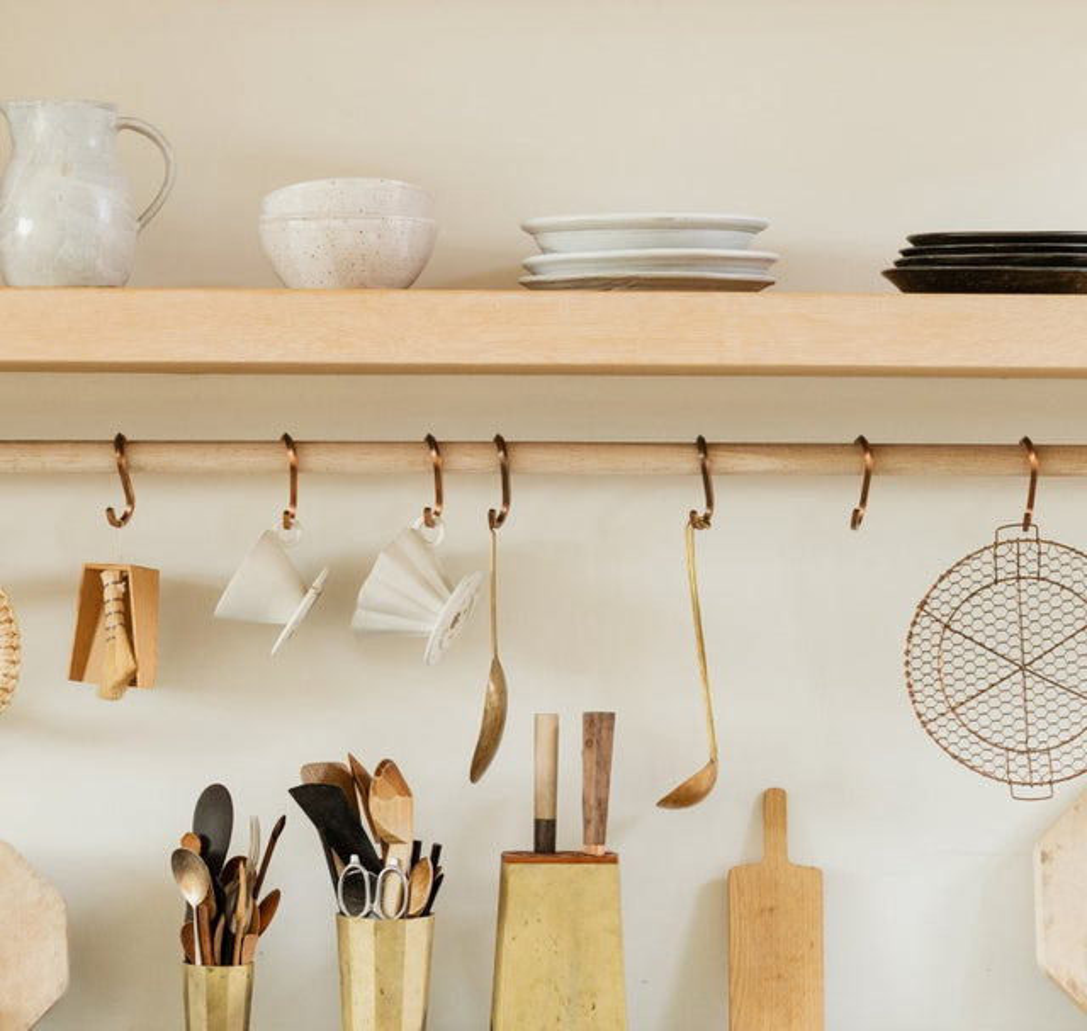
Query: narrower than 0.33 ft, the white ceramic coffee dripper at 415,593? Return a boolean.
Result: False
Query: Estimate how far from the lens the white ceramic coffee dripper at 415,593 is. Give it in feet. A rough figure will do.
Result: Its depth is about 8 ft.
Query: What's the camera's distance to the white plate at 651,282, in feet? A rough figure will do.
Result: Around 7 ft.
